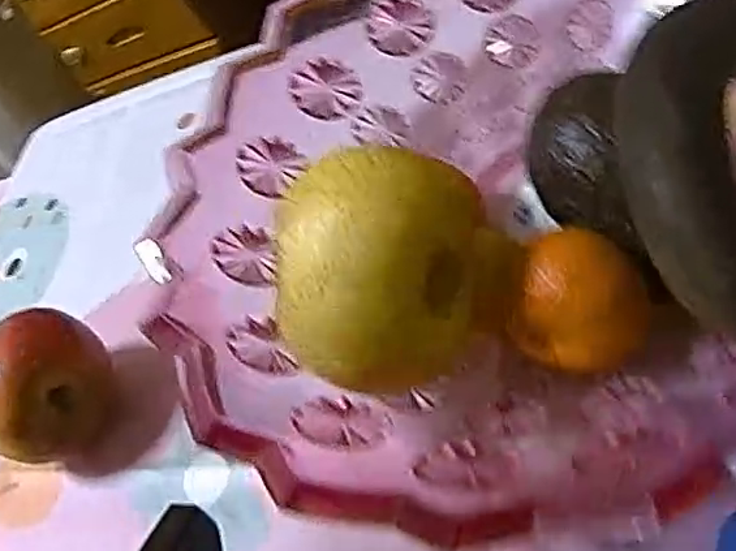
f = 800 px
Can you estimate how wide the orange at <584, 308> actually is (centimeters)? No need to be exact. Just about 4 cm.
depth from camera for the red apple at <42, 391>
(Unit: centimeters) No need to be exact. Estimated at 28 cm.
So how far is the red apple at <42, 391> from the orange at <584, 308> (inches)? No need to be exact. About 8 in.
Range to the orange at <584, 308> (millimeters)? Approximately 223 mm.
